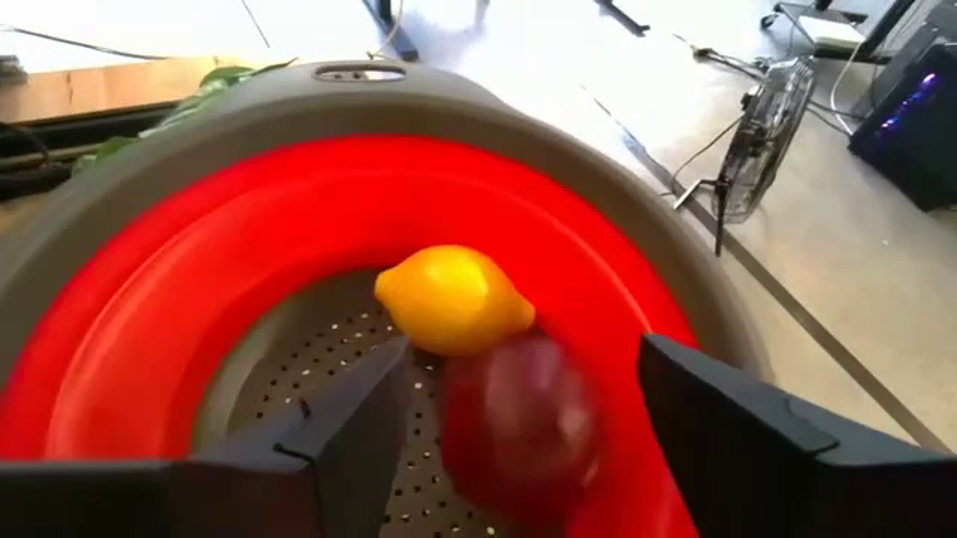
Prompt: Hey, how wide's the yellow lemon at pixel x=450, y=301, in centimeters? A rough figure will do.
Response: about 4 cm

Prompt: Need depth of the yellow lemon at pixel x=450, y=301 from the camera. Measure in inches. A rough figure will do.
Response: about 7 in

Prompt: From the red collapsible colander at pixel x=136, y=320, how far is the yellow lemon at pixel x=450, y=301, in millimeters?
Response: about 96 mm

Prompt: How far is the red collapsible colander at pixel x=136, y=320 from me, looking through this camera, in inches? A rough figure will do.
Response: about 6 in

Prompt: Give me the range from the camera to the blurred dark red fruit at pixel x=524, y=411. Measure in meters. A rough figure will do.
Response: about 0.16 m

